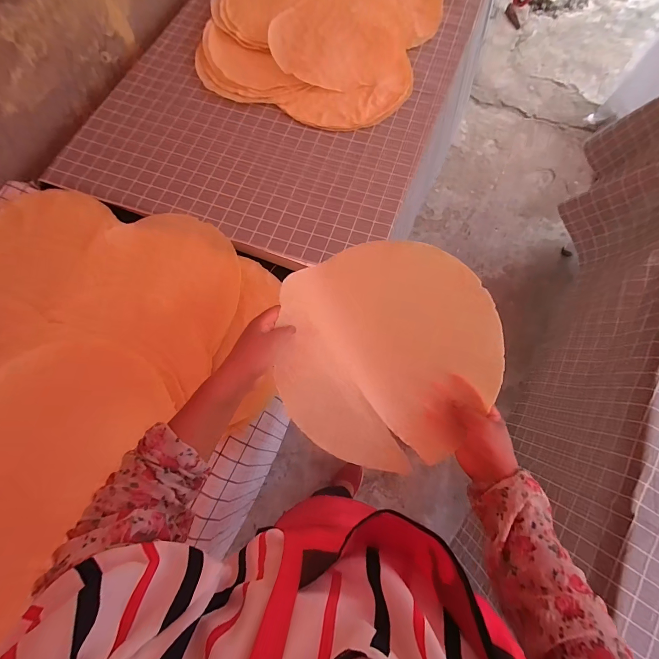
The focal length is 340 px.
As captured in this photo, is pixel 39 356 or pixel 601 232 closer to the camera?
pixel 39 356

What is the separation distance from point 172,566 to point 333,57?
1091 millimetres

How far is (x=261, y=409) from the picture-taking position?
64.3 centimetres

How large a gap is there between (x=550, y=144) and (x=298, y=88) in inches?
60.99

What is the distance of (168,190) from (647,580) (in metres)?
1.17

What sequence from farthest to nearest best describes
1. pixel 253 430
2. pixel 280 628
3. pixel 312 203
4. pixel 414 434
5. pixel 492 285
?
pixel 492 285 > pixel 312 203 > pixel 253 430 > pixel 414 434 > pixel 280 628

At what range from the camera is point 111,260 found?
72.2 centimetres

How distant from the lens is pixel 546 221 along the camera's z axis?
1.61 metres

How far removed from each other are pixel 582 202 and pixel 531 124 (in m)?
1.03

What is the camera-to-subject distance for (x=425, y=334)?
513 mm

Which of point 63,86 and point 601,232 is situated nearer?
point 63,86

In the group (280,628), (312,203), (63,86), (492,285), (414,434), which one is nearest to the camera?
(280,628)

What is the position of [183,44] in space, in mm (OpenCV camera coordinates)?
(-408, -796, 946)

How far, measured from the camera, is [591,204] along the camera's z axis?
3.379 ft

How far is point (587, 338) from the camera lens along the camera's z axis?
0.88 metres

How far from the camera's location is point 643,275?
0.78 meters

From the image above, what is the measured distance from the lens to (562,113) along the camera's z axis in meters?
1.76

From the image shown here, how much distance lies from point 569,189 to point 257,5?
1.57 m

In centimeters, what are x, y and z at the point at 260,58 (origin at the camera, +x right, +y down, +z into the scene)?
(-17.9, -70.7, 88.4)

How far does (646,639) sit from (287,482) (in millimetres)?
988

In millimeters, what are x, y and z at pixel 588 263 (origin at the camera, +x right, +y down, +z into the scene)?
(836, -214, 1093)

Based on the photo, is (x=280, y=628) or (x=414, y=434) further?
(x=414, y=434)

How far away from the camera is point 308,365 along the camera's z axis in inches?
19.06
